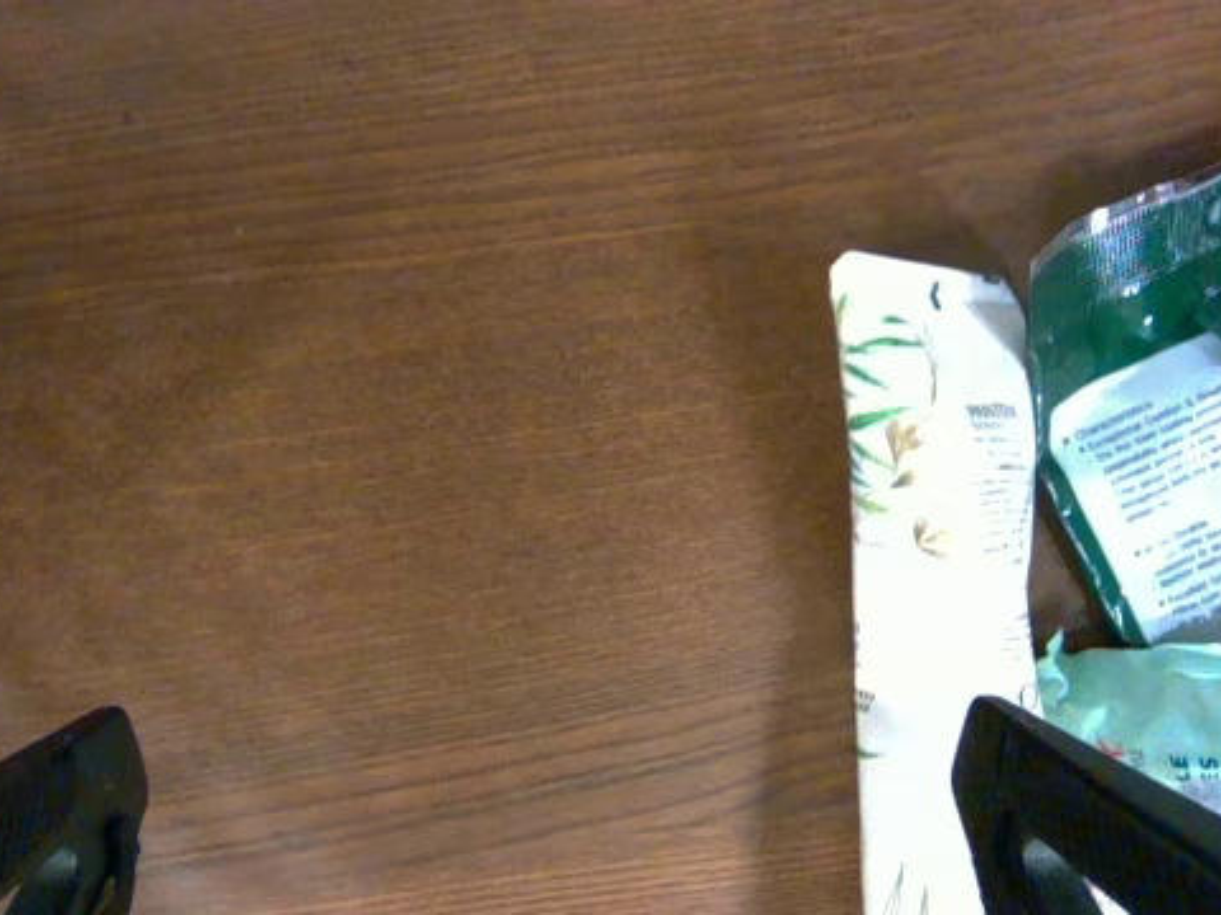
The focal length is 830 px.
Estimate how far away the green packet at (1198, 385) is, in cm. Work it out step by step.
Real size: about 12.3 cm
Edge pixels: (1198, 179), (1198, 639)
Apparent size = 639 - 179 = 460 px
Distance from the camera = focal length * real size / apparent size = 830 * 12.3 / 460 = 22.2 cm
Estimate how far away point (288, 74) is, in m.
0.245
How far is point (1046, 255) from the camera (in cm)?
21.9
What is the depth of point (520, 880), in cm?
23.2
